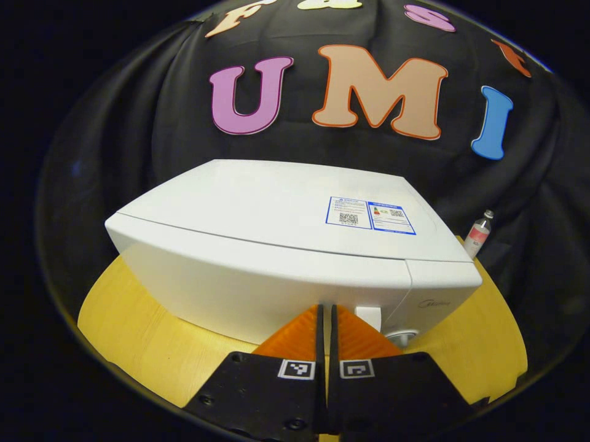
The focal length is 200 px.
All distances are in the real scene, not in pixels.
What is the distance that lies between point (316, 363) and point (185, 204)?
0.691ft

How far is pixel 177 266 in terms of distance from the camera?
0.491ft

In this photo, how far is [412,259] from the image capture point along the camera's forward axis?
0.130m

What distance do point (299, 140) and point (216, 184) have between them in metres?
0.355

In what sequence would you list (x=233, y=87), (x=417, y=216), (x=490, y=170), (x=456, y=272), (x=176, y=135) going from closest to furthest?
(x=456, y=272) < (x=417, y=216) < (x=490, y=170) < (x=233, y=87) < (x=176, y=135)

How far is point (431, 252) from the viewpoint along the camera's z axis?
136 millimetres

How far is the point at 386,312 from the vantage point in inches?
5.28

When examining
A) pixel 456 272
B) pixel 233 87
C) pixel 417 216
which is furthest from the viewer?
pixel 233 87

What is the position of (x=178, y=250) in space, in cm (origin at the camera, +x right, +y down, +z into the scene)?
(-9.6, 2.5, 13.8)

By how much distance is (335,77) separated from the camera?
1.253 feet

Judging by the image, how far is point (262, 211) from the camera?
0.189 metres

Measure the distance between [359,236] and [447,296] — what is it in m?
0.098

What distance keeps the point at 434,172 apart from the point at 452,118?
198 millimetres

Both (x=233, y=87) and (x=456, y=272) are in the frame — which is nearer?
(x=456, y=272)

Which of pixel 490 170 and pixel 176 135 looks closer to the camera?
pixel 490 170

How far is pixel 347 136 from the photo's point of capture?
1.554ft

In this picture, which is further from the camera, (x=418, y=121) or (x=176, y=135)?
(x=176, y=135)

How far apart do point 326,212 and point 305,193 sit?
0.050 m

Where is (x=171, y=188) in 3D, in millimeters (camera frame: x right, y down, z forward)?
(-182, -54, 242)

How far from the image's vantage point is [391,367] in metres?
0.054

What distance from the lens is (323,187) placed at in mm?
247

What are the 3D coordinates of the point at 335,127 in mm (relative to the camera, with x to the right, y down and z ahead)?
(100, -287, 469)

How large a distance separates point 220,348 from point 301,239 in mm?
312
